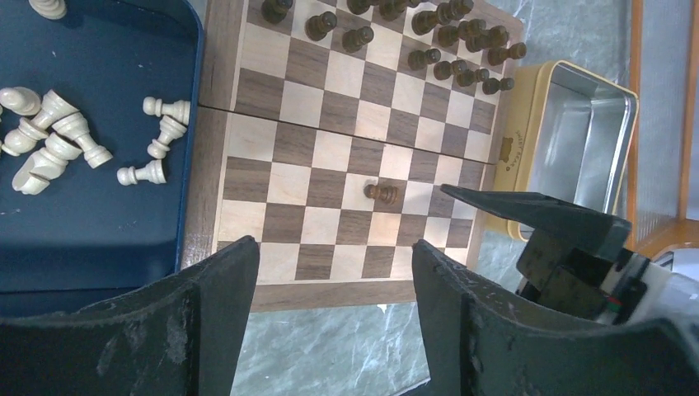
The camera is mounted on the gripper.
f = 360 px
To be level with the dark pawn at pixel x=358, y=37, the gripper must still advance 7 inches.
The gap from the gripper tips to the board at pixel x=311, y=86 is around 6 inches.
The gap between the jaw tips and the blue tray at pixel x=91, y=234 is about 7 inches.
